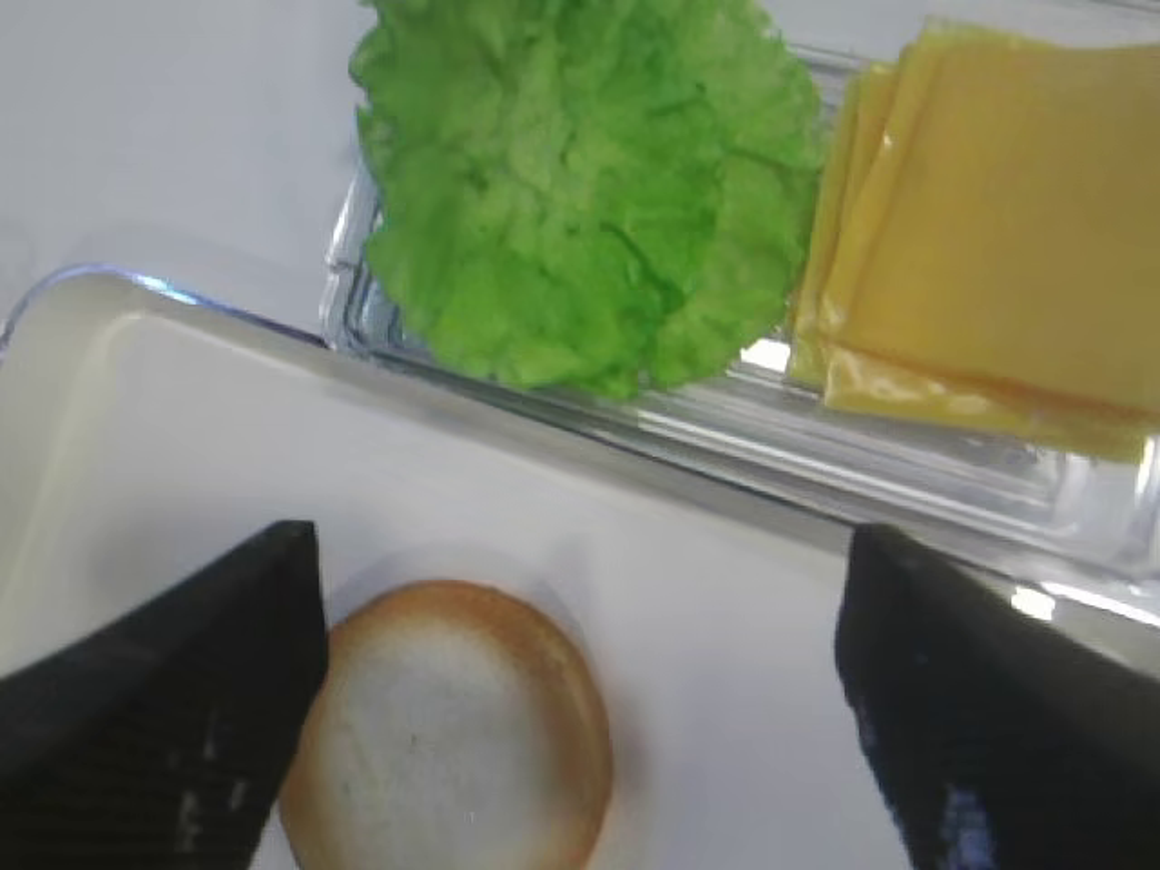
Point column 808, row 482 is 2.6cm above the table.
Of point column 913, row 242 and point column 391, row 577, point column 913, row 242 is higher.
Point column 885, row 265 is 3.7cm above the table.
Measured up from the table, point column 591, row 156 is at 4.5cm.
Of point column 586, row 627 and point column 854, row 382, point column 854, row 382 is higher.
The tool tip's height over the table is 14.2cm.
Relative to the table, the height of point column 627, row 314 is 3.9cm.
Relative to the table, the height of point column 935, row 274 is 4.1cm.
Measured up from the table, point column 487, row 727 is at 2.0cm.
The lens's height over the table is 26.4cm.
